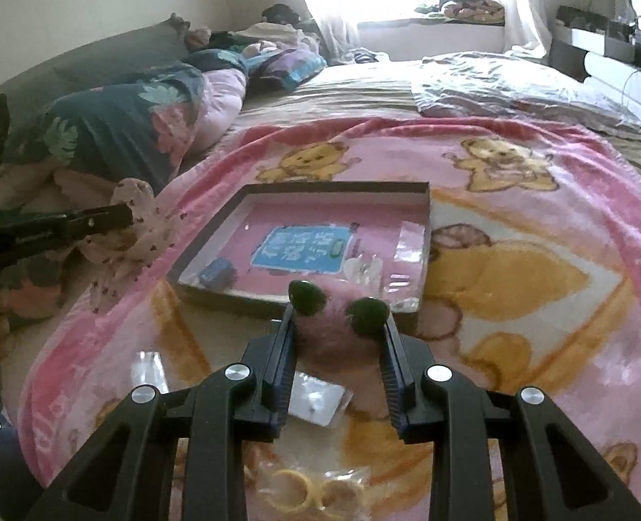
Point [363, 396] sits 0.250 meters from the camera.
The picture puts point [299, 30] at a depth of 1.890 meters.
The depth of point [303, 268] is 0.381 meters.
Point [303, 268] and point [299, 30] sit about 2.288 meters from each other.
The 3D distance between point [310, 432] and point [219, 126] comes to 0.821 meters.
